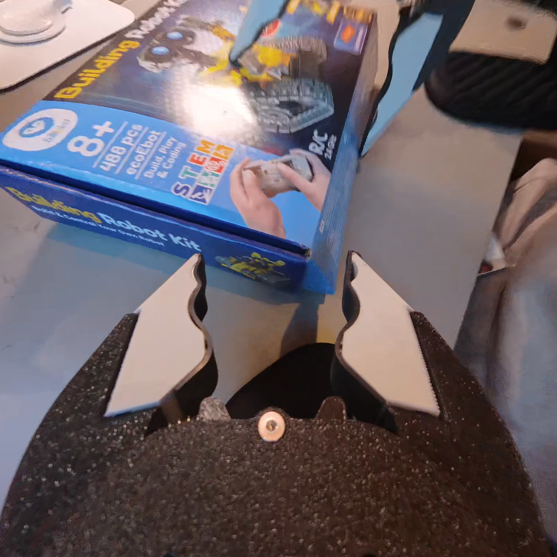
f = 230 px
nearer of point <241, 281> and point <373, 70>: point <241, 281>
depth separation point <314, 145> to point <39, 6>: 15.2 cm
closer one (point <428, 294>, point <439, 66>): point <428, 294>
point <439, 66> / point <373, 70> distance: 11.4 cm
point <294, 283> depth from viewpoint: 17.4 cm
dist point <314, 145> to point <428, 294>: 15.2 cm
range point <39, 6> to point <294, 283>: 52.5 cm
